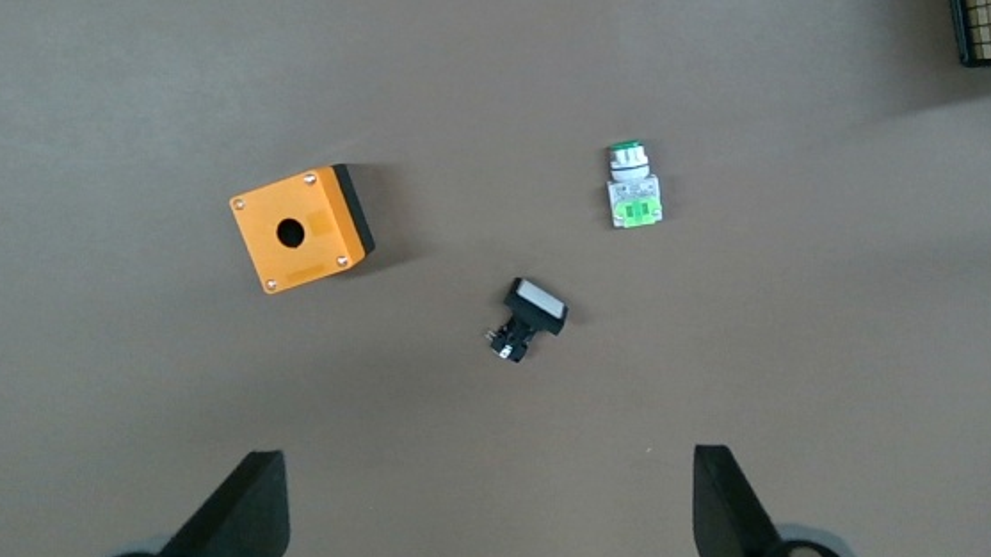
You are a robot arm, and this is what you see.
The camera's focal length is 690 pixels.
In the camera picture, the jaws need to travel toward the green-tipped switch seen at (x=634, y=187) by going up.
To reach the green-tipped switch seen at (x=634, y=187), the hand has to go right.
